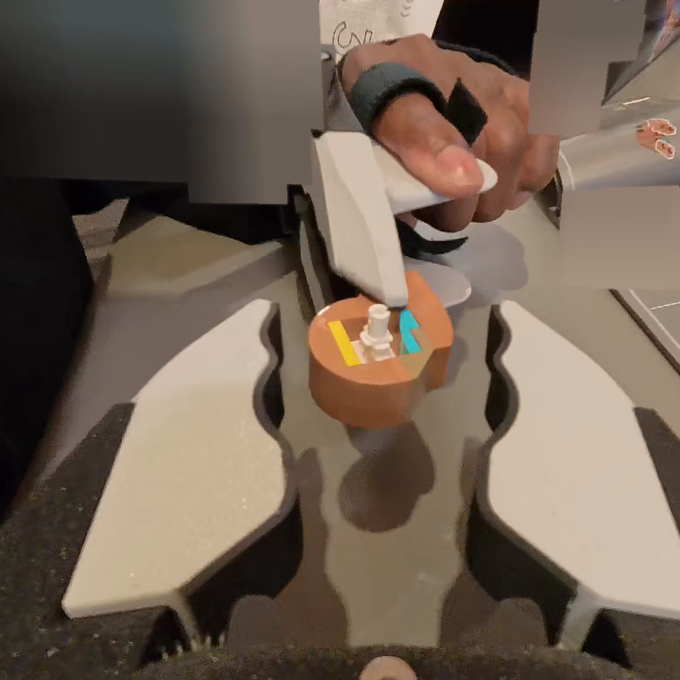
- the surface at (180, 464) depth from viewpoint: 3.2 inches.
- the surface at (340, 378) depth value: 4.5 inches.
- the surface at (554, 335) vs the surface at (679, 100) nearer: The surface at (554, 335).
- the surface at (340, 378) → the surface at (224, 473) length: 1.6 inches.
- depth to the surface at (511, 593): 2.8 inches.
